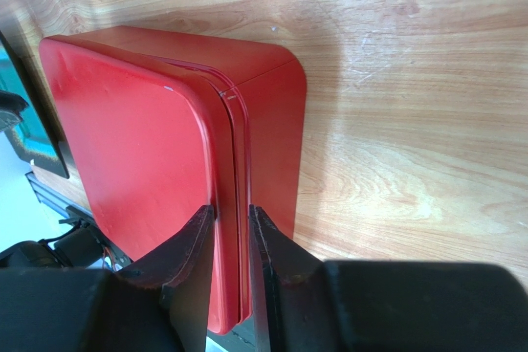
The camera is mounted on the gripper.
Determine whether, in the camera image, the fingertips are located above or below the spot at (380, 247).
Above
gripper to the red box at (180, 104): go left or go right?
left
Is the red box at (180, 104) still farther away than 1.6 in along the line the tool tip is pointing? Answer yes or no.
No
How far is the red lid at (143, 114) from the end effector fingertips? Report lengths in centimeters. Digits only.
6.5
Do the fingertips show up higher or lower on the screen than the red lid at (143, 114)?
Lower
